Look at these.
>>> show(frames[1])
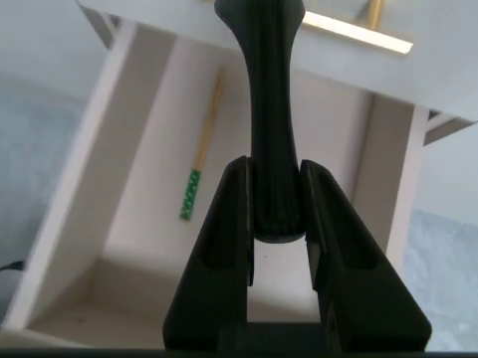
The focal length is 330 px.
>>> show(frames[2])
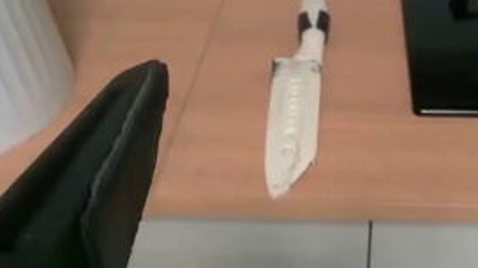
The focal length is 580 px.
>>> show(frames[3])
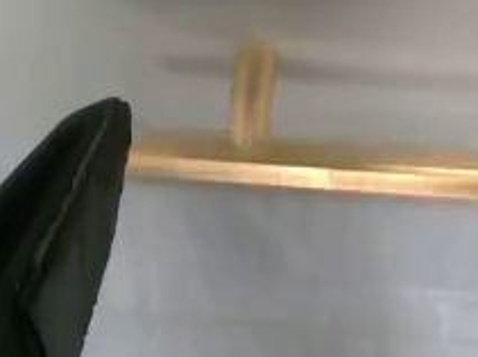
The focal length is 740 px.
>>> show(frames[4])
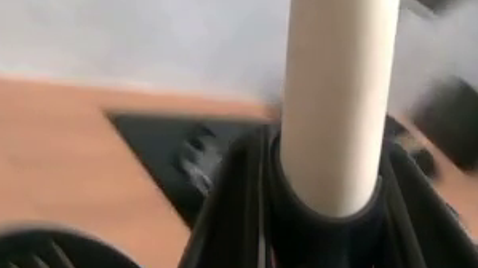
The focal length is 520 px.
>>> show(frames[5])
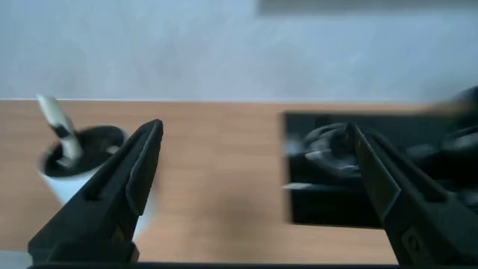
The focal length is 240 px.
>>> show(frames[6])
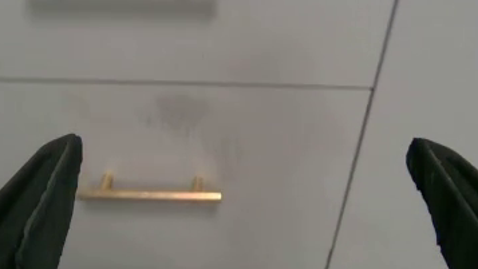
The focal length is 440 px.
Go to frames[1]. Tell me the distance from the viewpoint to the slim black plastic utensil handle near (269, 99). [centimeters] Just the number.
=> 13.7
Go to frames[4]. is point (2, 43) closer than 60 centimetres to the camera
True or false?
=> False.
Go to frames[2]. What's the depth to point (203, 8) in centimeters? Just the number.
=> 56.4
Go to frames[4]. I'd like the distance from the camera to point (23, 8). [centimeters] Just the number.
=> 72.0
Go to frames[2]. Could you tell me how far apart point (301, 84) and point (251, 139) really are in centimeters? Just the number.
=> 6.1
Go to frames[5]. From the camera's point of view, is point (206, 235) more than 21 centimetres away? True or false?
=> True.
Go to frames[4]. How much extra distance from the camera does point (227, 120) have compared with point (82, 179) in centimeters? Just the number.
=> 39.4
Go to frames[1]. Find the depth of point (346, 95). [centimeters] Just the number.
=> 50.3
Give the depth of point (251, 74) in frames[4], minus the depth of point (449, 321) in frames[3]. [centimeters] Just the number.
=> 56.2
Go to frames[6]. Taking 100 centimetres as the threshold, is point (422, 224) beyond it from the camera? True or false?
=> False.
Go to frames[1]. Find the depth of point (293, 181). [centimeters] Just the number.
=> 12.2
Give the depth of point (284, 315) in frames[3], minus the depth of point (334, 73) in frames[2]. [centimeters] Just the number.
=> 13.8
